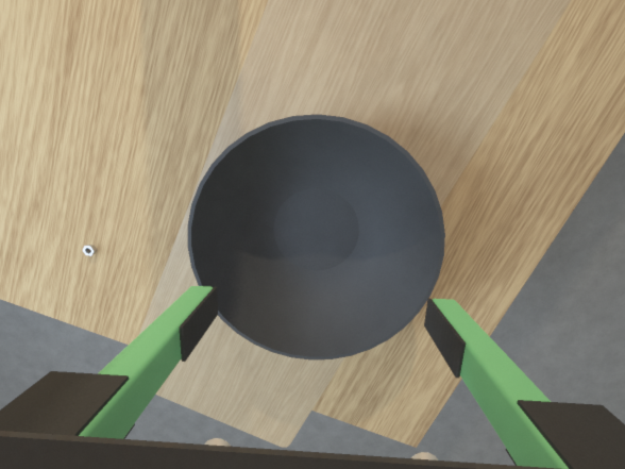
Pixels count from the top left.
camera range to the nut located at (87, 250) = 11.2 in
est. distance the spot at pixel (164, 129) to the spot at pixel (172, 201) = 2.6 in
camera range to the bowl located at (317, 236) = 10.5 in
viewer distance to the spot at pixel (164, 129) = 9.9 in
